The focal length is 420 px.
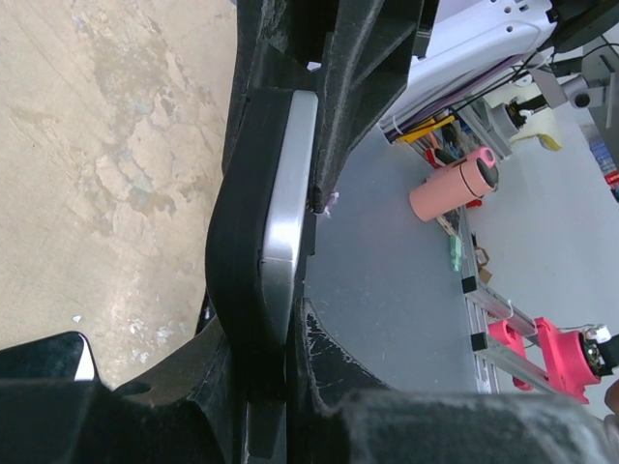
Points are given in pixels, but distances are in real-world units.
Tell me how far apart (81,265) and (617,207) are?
304.5 centimetres

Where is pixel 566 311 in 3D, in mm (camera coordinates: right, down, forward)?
(1514, 472, 2488)

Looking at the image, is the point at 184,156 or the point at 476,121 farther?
the point at 476,121

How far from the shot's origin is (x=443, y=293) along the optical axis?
0.739m

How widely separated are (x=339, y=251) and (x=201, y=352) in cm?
46.9

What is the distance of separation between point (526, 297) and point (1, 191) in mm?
2904

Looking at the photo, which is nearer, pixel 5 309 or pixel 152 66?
pixel 5 309

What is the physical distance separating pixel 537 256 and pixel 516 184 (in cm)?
60.1

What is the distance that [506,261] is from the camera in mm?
2873

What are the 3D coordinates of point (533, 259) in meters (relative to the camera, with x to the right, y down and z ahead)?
(1.458, 0.181, 2.751)

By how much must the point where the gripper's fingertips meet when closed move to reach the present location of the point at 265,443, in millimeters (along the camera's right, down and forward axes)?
(2, 29, -39)

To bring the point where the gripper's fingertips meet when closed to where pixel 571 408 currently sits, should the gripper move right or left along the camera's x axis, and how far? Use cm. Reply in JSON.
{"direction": "right", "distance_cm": 3.5}

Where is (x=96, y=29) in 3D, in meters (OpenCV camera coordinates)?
(-0.218, -0.207, 0.414)

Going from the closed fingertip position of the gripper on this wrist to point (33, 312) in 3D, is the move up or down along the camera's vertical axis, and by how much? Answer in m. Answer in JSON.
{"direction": "down", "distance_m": 0.029}

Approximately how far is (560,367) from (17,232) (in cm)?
98.0

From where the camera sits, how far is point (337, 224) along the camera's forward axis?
57.6 centimetres

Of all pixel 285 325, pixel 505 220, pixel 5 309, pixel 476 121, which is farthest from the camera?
pixel 505 220

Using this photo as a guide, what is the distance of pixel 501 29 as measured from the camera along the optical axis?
0.408 m

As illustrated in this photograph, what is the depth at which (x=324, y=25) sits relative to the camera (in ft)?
0.524

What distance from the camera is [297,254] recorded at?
0.084m

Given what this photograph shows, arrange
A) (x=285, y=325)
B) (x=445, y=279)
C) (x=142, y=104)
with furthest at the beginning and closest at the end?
(x=445, y=279)
(x=142, y=104)
(x=285, y=325)

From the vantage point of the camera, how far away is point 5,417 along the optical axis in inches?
1.22

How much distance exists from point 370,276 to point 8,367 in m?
0.437

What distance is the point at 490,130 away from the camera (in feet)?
4.442

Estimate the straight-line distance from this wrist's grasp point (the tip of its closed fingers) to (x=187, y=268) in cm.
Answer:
25.6

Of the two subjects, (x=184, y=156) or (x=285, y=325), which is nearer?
(x=285, y=325)

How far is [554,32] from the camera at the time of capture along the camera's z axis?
414 mm
